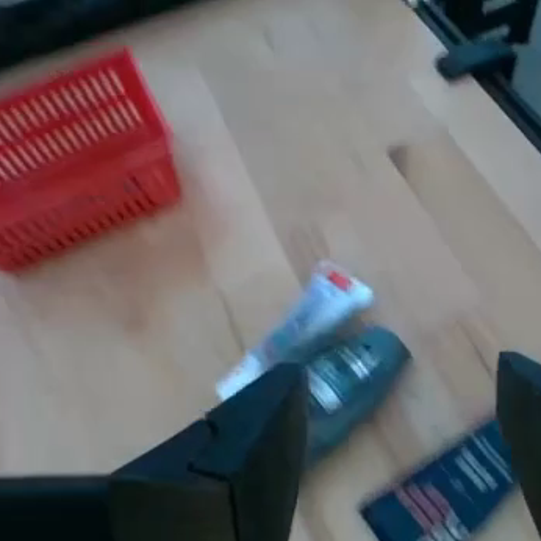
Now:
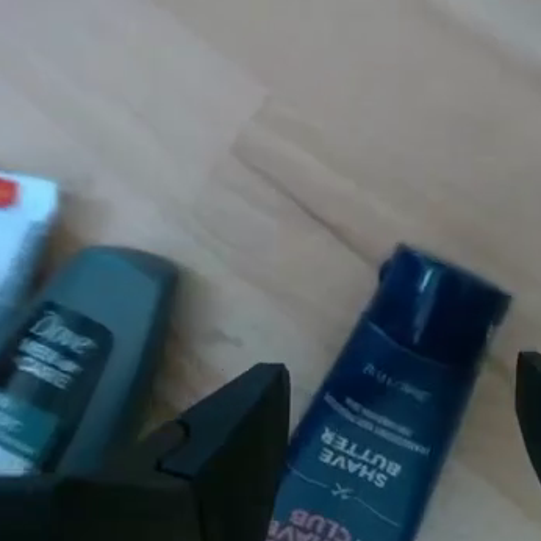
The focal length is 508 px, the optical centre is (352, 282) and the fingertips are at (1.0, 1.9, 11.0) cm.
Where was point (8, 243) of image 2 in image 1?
[340, 307]
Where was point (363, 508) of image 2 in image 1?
[465, 498]
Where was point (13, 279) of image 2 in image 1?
[336, 323]
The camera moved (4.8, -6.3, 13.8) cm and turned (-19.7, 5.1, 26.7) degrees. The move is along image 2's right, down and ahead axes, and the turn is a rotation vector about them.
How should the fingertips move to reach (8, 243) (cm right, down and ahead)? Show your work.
Match in image 1: (340, 307)
Lens distortion: small
With the camera's turn undone = (340, 307) rotated by (19.7, -5.1, -26.7) degrees = (266, 148)
Shift in x = 266 - 8 = 258 px
Pixels from centre = 266 - 352 = -86 px
Depth = (focal length * move right - pixels from centre * move ahead) / shift = (508 * 4.8 - (-86) * 13.8) / 258 = (2438.4 - (-1186.8)) / 258 = 3625.2 / 258 = 14.1 cm
Right of the camera: about -9.7 cm
Down from the camera: about -1.1 cm
Offset = (right, down, depth) - fingertips = (-9.7, -1.1, 14.1) - (1.0, 1.9, 11.0) = (-10.7, -3.0, 3.1) cm
Between the fingers? no
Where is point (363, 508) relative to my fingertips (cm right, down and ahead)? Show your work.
Match in image 1: (465, 498)
Lens distortion: small
With the camera's turn undone = (465, 498) rotated by (19.7, -5.1, -26.7) degrees = (453, 259)
Shift in y = 259 - 508 = -249 px
Pixels from centre = 259 - 282 = -23 px
Depth = (focal length * move down - pixels from centre * move ahead) / shift = (508 * (-6.3) - (-23) * 13.8) / (-249) = (-3200.4 - (-317.4)) / (-249) = -2883 / (-249) = 11.6 cm
Right of the camera = (x - centre x) * depth / focal length = (363 - 352) * 11.6 / 508 = 0.3 cm
Down from the camera = (y - centre y) * depth / focal length = (508 - 282) * 11.6 / 508 = 5.2 cm
Offset = (right, down, depth) - fingertips = (0.3, 5.2, 11.6) - (1.0, 1.9, 11.0) = (-0.7, 3.3, 0.6) cm
Between the fingers? no
